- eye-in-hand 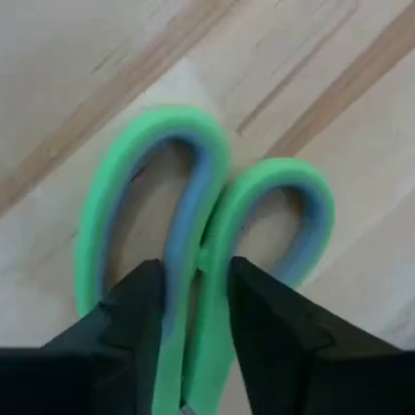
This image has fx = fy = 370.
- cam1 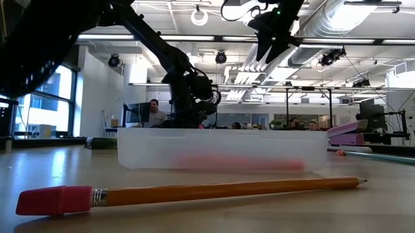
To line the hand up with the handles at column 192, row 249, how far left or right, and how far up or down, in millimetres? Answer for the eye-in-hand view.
left by 4 millimeters and up by 15 millimeters
